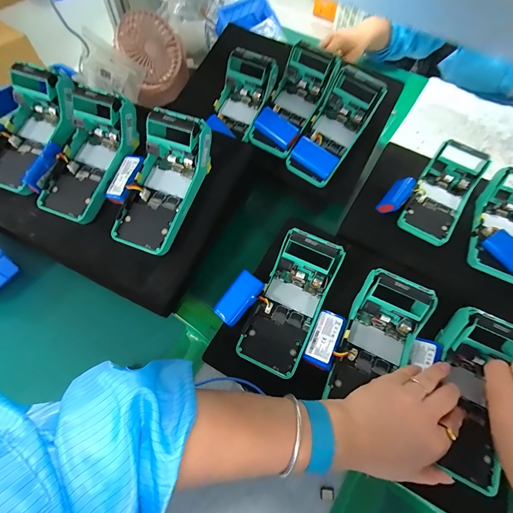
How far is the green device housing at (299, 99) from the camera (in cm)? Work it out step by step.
Edges: (319, 49), (267, 151)
Actual size ≈ 18.6 cm
Apparent size = √((319 − 267)² + (151 − 49)²) = 114 px
Focal length ≈ 290 px
Depth = focal length × actual size ÷ apparent size = 290 × 18.6 ÷ 114 = 47.3 cm
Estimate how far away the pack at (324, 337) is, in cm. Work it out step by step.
Edges: (336, 314), (314, 365)
Actual size ≈ 6.7 cm
Apparent size = √((336 − 314)² + (365 − 314)²) = 56 px
Depth = focal length × actual size ÷ apparent size = 290 × 6.7 ÷ 56 = 34.7 cm
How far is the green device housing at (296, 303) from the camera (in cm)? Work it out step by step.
Edges: (317, 236), (260, 368)
Actual size ≈ 18.0 cm
Apparent size = √((317 − 260)² + (368 − 236)²) = 144 px
Depth = focal length × actual size ÷ apparent size = 290 × 18.0 ÷ 144 = 36.2 cm
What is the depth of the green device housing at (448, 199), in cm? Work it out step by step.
Edges: (466, 145), (417, 237)
Actual size ≈ 16.8 cm
Apparent size = √((466 − 417)² + (237 − 145)²) = 104 px
Depth = focal length × actual size ÷ apparent size = 290 × 16.8 ÷ 104 = 46.8 cm
